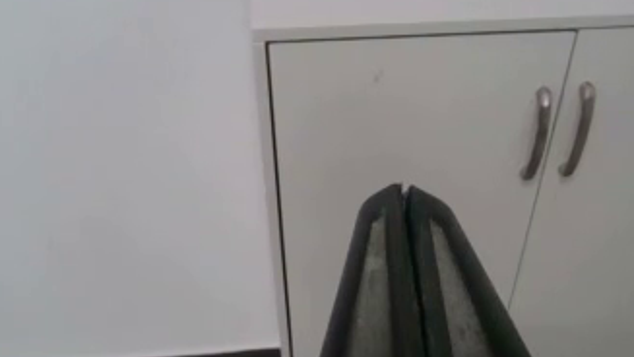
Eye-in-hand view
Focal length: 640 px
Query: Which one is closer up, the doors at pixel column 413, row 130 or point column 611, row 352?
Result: doors at pixel column 413, row 130
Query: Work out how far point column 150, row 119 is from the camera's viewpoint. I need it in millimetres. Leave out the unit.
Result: 867
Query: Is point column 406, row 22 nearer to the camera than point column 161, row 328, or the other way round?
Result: point column 406, row 22
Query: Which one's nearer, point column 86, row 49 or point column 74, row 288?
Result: point column 86, row 49
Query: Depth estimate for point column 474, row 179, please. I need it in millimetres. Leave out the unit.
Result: 600
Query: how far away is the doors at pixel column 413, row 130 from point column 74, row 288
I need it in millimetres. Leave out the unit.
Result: 699
